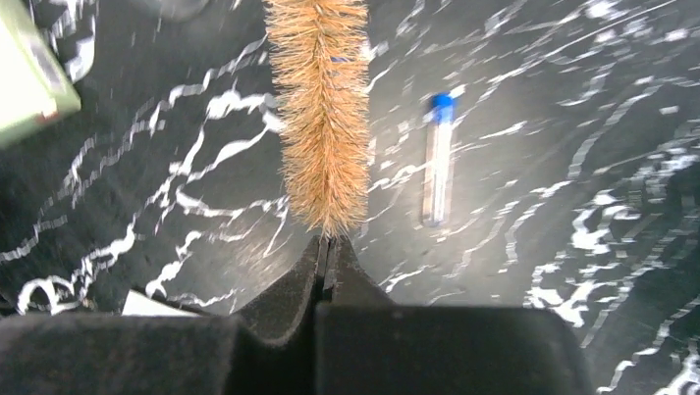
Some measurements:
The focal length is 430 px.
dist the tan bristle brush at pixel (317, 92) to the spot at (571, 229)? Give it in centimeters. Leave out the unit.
24

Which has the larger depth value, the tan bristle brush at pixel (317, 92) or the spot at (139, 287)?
spot at (139, 287)

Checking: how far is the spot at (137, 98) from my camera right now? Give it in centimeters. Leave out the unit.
26

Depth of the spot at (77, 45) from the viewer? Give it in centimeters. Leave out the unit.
26

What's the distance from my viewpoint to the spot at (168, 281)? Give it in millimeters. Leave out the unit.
272

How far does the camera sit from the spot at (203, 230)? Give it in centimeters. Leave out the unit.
27

